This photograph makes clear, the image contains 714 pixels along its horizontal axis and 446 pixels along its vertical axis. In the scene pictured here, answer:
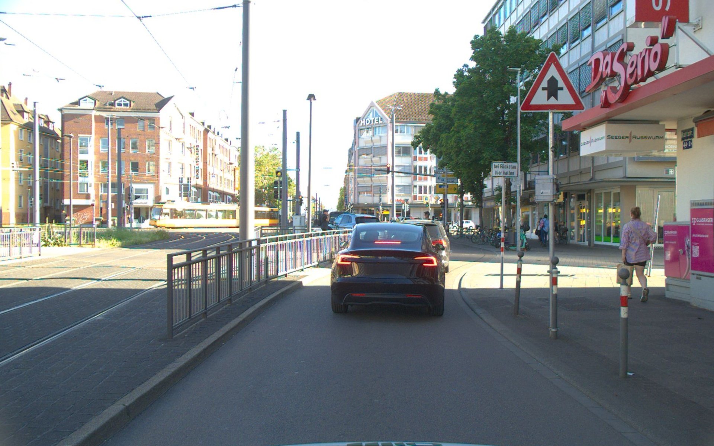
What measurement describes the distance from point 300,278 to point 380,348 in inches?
261

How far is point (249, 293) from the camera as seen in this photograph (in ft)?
36.5

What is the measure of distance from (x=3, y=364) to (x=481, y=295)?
8.41 metres

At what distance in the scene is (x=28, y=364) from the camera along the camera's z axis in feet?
19.2

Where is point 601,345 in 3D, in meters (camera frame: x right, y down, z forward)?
(2.85, 1.43, 7.16)

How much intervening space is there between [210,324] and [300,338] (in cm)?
123

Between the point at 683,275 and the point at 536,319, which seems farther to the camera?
the point at 683,275

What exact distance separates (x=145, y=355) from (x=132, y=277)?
28.5 ft

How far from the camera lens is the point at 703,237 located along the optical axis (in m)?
10.1

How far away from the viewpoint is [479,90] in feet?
114

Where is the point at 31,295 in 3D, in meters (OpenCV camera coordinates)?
(-5.99, 1.31, 10.85)

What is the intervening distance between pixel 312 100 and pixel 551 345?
11.1m

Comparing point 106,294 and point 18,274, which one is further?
point 18,274

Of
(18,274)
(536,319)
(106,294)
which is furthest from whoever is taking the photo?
(18,274)

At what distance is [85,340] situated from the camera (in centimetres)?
696

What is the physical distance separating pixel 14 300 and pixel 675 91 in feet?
37.0

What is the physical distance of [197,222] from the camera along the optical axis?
7901 cm

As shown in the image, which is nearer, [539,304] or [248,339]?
[248,339]

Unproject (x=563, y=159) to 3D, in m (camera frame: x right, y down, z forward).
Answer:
(12.49, -3.57, 37.46)

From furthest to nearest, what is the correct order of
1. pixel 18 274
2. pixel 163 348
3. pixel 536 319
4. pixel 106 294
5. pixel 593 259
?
pixel 593 259 → pixel 18 274 → pixel 106 294 → pixel 536 319 → pixel 163 348

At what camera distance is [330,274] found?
625 inches

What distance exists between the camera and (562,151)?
3826 centimetres

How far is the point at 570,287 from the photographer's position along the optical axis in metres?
13.0
